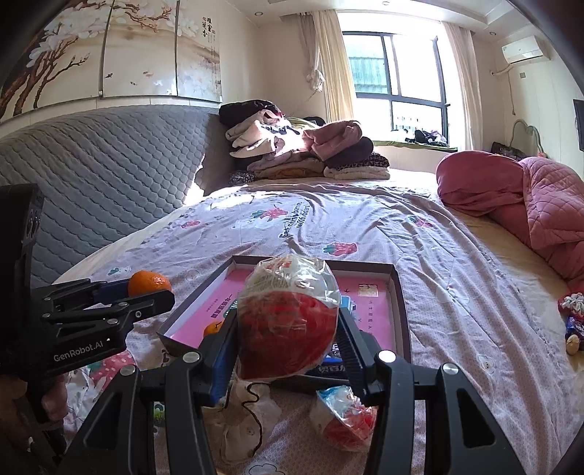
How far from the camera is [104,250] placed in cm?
57.0

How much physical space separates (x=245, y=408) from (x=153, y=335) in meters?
0.218

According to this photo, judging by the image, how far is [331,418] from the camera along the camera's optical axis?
5.31 inches

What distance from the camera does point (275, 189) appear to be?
954mm

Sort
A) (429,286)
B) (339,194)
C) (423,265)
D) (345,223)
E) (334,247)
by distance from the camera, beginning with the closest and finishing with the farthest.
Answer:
(429,286)
(423,265)
(334,247)
(345,223)
(339,194)

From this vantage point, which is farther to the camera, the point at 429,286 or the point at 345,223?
the point at 345,223

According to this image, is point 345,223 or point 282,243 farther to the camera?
point 345,223

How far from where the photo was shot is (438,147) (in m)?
2.141

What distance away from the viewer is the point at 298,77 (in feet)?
7.043

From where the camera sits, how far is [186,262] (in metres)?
0.472

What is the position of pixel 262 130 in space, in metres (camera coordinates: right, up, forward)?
(-0.167, 0.782, 1.235)

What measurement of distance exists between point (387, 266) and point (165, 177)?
39.69 inches

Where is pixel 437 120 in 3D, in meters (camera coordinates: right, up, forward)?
(2.270, 2.072, 2.411)

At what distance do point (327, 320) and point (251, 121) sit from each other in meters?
1.483

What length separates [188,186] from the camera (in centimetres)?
105.1

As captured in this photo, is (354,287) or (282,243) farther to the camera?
(282,243)

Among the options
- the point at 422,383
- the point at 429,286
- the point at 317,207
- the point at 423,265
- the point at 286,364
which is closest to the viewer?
the point at 422,383

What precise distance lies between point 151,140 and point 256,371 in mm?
1108

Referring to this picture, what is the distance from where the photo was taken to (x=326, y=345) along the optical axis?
0.094m

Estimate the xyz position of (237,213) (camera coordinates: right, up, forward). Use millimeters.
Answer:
(-174, 143, 728)

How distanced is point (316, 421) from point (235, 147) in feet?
4.795

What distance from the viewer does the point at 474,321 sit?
9.23 inches

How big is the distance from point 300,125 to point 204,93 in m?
0.839
